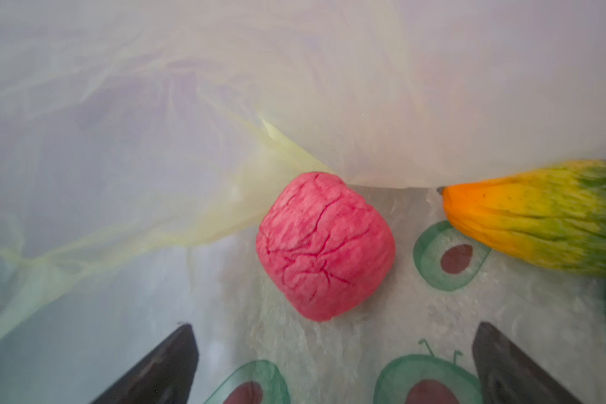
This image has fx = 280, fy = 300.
**Would the green round at pixel x=440, y=237 get closer to the centre if the camera's view shifted right?**
yes

**If this photo were turned upside down, would the pink round at pixel x=326, y=239 show up to the right or left of the green round at pixel x=440, y=237?**
right

**If the gripper moved right, as seen from its wrist camera, would that carry it toward the green-orange oblong fruit at pixel x=603, y=218?**
yes

**If a robot misplaced the pink round at pixel x=326, y=239 onto the green-orange oblong fruit at pixel x=603, y=218's location, which direction in the image fixes it, right or left?**
left

